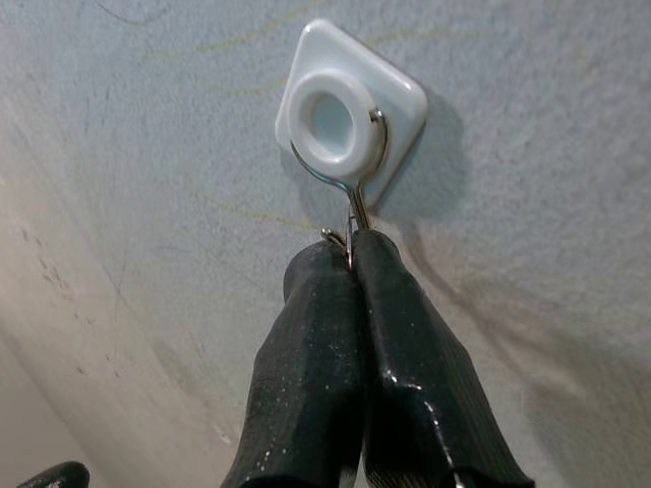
d(pixel 544,273, pixel 173,162) (mm) = 161
pixel 570,413 camera range (mm) = 120
d_depth(pixel 97,154, pixel 173,162) (mm) = 53
distance camera to pixel 544,273 (mm) = 107
estimated 3D distance, pixel 86,323 to pixel 404,164 (mm) = 456
camera distance pixel 86,323 minus pixel 370,38 (mm) = 347
